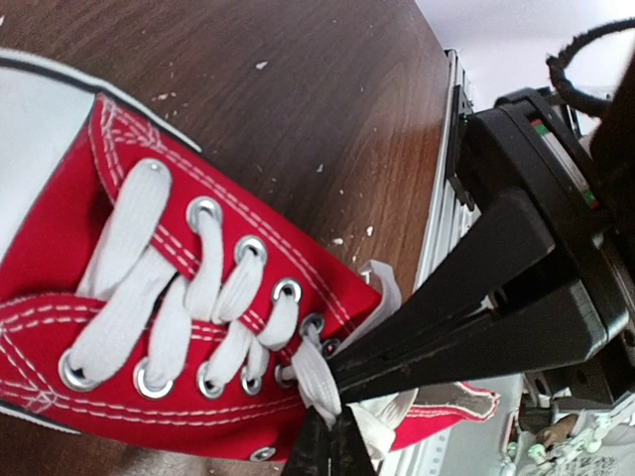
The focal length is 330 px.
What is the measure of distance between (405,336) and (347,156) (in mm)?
144

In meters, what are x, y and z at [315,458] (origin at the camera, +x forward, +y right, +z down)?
(0.066, -0.003, 0.048)

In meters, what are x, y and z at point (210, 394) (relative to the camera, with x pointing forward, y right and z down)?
(0.072, -0.028, 0.035)

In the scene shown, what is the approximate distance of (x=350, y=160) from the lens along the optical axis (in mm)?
203

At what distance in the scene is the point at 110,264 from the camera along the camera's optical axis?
59 millimetres

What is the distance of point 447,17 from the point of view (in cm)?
42.2

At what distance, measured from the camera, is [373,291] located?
118mm

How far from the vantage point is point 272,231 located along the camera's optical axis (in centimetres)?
9.1

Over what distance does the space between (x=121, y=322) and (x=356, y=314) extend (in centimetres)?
7.3

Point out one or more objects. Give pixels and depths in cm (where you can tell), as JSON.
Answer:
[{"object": "white lace", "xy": [313, 383]}, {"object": "shoe", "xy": [60, 228], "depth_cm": 5.3}]

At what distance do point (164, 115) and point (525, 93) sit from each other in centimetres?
12.7

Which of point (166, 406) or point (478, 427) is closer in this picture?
point (166, 406)

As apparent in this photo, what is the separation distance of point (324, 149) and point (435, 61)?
312 millimetres

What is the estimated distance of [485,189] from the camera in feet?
0.326

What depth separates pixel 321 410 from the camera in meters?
0.084

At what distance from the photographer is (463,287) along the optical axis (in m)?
0.076

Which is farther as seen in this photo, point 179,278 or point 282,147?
point 282,147

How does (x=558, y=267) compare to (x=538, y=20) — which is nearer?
(x=558, y=267)
